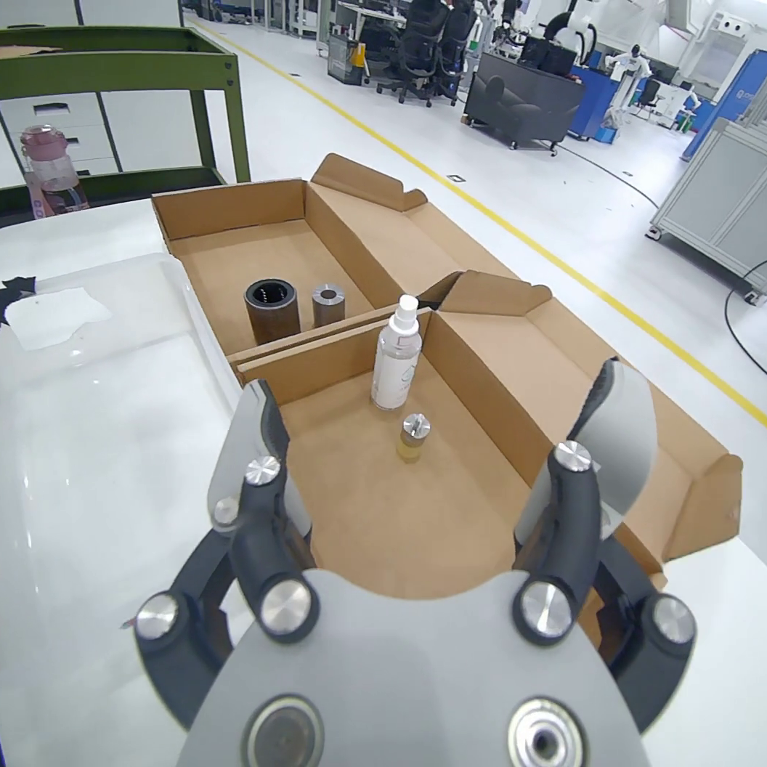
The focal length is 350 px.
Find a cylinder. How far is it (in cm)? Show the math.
Location: (271, 299)
Edges: (249, 315), (297, 303)
Span in the image = √((297 − 249)² + (315 − 303)²) = 49 px
True span ≈ 4.9 cm
Depth = focal length × true span / span in the image = 350 × 4.9 / 49 = 35.0 cm
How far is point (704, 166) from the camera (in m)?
2.214
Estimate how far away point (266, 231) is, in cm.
53.6
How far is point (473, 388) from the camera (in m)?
0.384
